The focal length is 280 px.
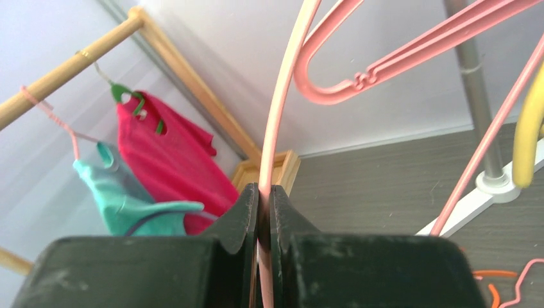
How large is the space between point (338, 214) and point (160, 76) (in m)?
0.616

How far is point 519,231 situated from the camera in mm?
418

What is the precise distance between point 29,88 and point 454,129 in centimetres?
82.6

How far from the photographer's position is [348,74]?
63.4 centimetres

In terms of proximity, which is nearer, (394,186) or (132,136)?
(132,136)

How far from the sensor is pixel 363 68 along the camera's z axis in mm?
608

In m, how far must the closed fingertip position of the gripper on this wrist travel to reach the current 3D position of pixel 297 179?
0.667

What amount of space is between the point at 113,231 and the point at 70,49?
497mm

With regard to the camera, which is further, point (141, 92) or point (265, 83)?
point (265, 83)

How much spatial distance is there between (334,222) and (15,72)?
2.395ft

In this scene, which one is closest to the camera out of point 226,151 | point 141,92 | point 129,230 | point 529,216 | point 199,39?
point 129,230

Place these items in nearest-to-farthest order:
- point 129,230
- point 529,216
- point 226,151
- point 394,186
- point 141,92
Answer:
point 129,230 → point 529,216 → point 394,186 → point 141,92 → point 226,151

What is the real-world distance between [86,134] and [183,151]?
0.210 metres

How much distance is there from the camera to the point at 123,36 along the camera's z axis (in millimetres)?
597

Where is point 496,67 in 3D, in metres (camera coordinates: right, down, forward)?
(0.424, -0.168, 0.510)

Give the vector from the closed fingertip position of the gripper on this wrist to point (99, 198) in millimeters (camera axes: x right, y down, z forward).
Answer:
(-207, 33, 192)

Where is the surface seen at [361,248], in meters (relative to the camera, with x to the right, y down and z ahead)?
(0.011, 0.011, 0.034)

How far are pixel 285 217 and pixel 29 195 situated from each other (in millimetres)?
633

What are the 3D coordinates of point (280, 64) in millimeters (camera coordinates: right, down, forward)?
(28, -229, 682)

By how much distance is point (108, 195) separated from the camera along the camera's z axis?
348 millimetres

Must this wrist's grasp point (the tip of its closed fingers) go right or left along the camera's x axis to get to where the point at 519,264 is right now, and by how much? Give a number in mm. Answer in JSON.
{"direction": "right", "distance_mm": 362}

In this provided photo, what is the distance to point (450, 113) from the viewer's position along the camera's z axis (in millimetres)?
608

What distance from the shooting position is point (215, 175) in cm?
70.9

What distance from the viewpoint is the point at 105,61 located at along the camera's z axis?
67.8 centimetres

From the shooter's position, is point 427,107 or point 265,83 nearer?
point 427,107

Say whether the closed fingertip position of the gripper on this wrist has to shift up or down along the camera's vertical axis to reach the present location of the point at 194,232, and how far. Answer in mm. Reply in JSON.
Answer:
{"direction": "down", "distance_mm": 112}

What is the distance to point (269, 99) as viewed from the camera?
0.772 metres
